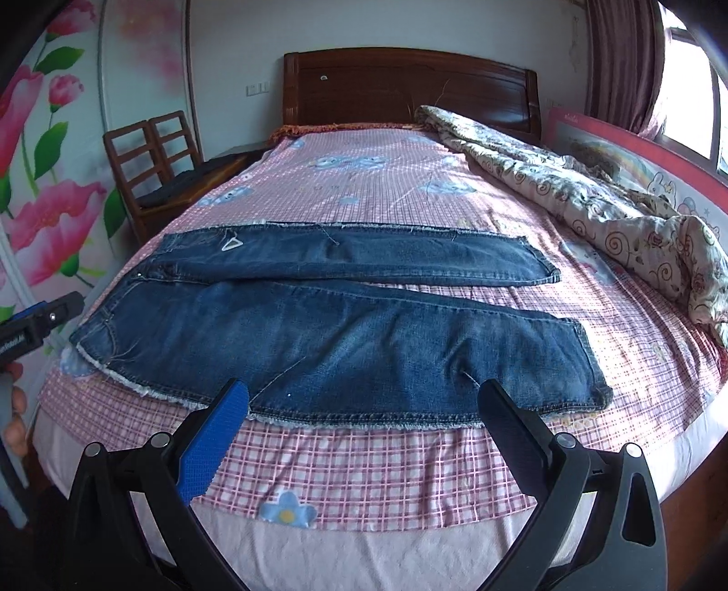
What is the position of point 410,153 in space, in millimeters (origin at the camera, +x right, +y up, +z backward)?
(176, 587, -976)

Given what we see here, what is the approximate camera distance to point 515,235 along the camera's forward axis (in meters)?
0.509

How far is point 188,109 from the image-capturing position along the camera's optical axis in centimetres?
143.0

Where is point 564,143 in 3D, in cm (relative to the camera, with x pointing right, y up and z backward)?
(124.9, 101.1, -121.1)

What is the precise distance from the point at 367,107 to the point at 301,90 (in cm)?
46.0

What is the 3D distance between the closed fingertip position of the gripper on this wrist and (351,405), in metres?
0.126

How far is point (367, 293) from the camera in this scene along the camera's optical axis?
0.362 meters

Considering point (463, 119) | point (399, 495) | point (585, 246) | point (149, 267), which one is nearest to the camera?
point (399, 495)

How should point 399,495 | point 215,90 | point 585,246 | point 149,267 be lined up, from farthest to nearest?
1. point 215,90
2. point 585,246
3. point 149,267
4. point 399,495

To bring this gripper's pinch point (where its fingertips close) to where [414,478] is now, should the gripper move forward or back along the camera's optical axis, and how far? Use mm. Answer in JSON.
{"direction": "forward", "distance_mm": 69}

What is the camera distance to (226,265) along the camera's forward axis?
0.389 metres

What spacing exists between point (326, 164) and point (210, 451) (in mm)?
986

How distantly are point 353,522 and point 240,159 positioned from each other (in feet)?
5.492

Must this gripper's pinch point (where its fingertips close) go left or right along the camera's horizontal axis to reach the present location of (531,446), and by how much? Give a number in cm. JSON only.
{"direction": "right", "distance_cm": 4.9}

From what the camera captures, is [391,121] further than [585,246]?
Yes

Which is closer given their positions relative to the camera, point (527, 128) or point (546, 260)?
point (546, 260)

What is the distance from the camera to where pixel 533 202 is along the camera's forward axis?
654mm

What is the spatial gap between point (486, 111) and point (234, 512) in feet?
7.131

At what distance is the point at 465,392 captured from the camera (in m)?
0.250

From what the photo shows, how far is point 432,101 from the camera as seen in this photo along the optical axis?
1.442 m

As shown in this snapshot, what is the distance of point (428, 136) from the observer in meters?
1.169

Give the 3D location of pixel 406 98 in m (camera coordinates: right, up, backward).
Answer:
(0.267, 1.326, -1.440)

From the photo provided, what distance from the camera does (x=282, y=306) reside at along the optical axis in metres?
0.345

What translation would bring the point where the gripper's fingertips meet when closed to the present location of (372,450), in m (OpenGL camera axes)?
(0.005, -0.089, -0.090)

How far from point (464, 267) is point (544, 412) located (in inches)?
9.37

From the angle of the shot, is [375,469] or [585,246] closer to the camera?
[375,469]

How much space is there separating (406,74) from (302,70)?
682mm
